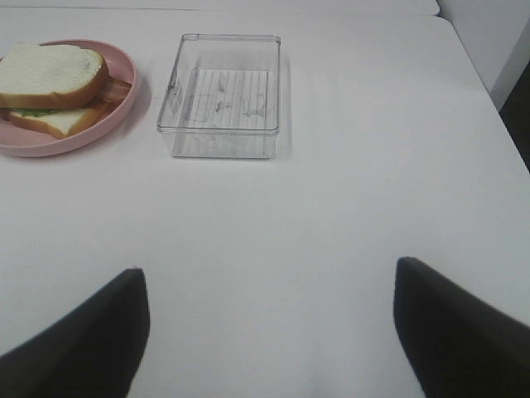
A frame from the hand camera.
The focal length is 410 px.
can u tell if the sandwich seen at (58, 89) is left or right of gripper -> Left for the sandwich seen at (58, 89).
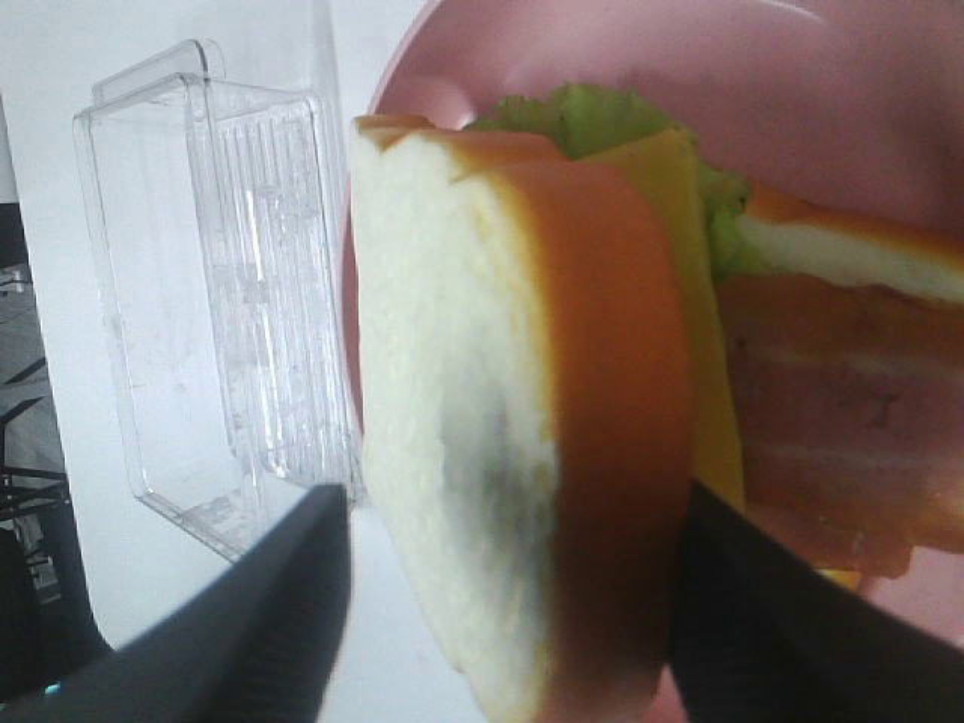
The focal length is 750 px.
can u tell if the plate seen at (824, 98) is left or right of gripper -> Right for the plate seen at (824, 98).
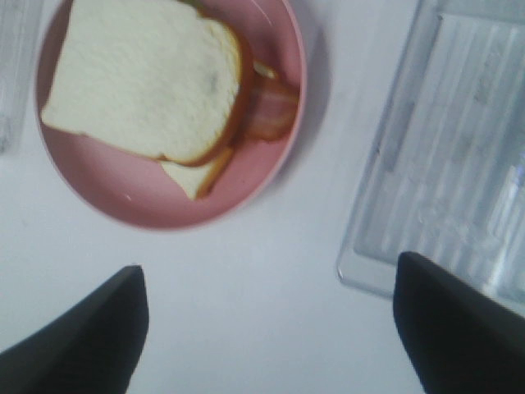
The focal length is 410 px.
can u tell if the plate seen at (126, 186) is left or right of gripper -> Left for the plate seen at (126, 186).
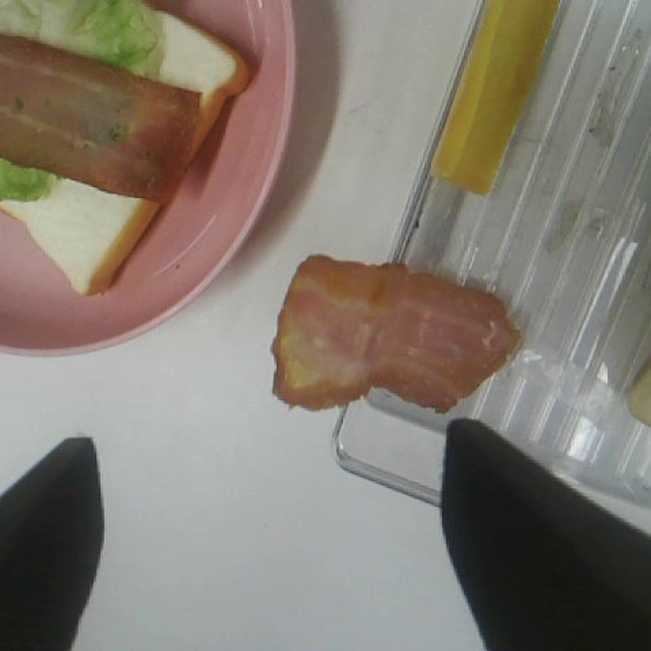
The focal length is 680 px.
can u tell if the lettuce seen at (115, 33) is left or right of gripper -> Left for the lettuce seen at (115, 33).
